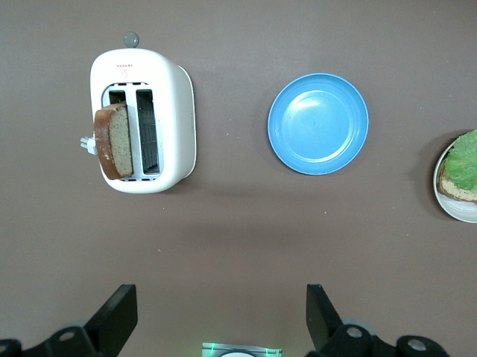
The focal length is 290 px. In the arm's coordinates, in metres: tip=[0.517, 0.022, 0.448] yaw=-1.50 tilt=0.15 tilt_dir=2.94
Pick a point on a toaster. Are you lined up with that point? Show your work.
Toaster: pixel (138, 77)
Spot straight below the gripper: (244, 161)
Gap right in the picture ≈ -0.149 m
Gap up in the picture ≈ 0.154 m
Picture right, in the arm's axes = (cos(yaw), sin(yaw)) = (cos(-1.50), sin(-1.50)) = (0.071, -0.997)
Picture up, in the arm's axes = (-sin(yaw), cos(yaw)) = (0.997, 0.071)
Move = gap right × picture right + gap up × picture up = -0.149 × (0.071, -0.997) + 0.154 × (0.997, 0.071) = (0.143, 0.159) m
Target = tip + move = (0.517, 0.022) + (0.143, 0.159) = (0.660, 0.181) m
Length of the move = √(0.143² + 0.159²) = 0.214 m
Lined up (within 0.02 m)? 0.214 ≥ 0.02, so no
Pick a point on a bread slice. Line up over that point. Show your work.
Bread slice: pixel (112, 123)
Spot straight below the gripper: (244, 161)
Gap right in the picture ≈ -0.169 m
Gap up in the picture ≈ 0.090 m
Picture right, in the arm's axes = (cos(yaw), sin(yaw)) = (cos(-1.50), sin(-1.50)) = (0.071, -0.997)
Picture up, in the arm's axes = (-sin(yaw), cos(yaw)) = (0.997, 0.071)
Move = gap right × picture right + gap up × picture up = -0.169 × (0.071, -0.997) + 0.090 × (0.997, 0.071) = (0.078, 0.175) m
Target = tip + move = (0.517, 0.022) + (0.078, 0.175) = (0.595, 0.197) m
Length of the move = √(0.078² + 0.175²) = 0.192 m
Lined up to begin with (within 0.02 m)? 0.192 ≥ 0.02, so no
